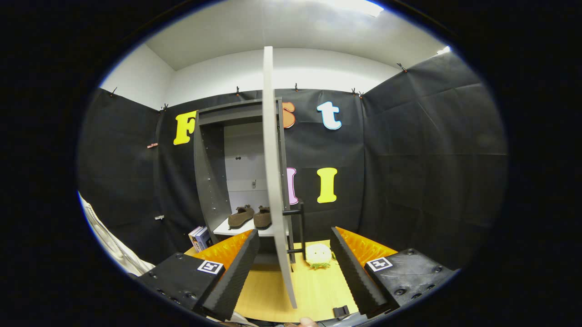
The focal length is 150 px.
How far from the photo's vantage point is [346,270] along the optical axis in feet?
0.268

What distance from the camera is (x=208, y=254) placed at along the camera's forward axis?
81 mm

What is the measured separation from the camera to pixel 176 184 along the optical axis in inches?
32.97

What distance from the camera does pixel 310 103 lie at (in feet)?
3.115

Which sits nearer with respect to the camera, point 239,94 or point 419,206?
point 419,206

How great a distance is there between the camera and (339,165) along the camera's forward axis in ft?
3.192

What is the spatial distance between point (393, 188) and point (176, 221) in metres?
1.530

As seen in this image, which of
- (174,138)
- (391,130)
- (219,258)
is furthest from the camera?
(174,138)

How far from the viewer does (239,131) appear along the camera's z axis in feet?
2.569

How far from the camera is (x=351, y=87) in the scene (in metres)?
0.975

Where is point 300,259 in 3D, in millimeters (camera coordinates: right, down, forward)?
(33, 559, 671)

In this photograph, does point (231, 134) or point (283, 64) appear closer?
point (231, 134)

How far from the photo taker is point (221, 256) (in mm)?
83

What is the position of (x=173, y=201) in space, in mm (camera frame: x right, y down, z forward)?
(-914, 281, 823)

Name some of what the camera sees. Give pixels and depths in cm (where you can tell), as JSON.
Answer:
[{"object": "shoe cabinet door", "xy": [273, 181]}, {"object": "white shelf", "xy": [223, 229], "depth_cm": 54.2}]

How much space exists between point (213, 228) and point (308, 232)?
0.667 metres

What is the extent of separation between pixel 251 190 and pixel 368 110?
38.65 inches

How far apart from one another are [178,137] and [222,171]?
0.552 meters
